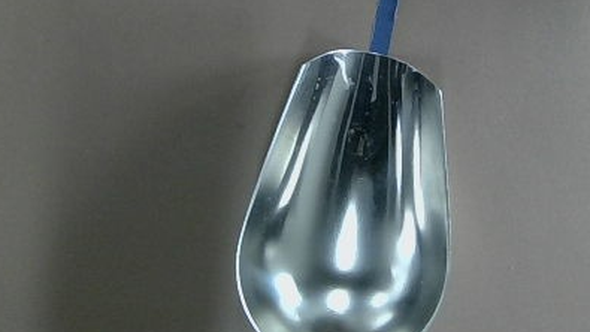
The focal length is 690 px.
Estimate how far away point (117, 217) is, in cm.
34.7
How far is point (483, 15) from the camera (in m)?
0.354
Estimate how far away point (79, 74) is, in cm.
34.5
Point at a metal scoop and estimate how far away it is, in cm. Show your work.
Position in the image: (344, 238)
Edges: (245, 221), (445, 271)
Span in the image = sqrt((445 - 245)^2 + (271 - 221)^2) = 206 px
True span ≈ 9.6 cm
Distance from the camera = focal length * true span / span in the image = 690 * 9.6 / 206 = 32.2 cm
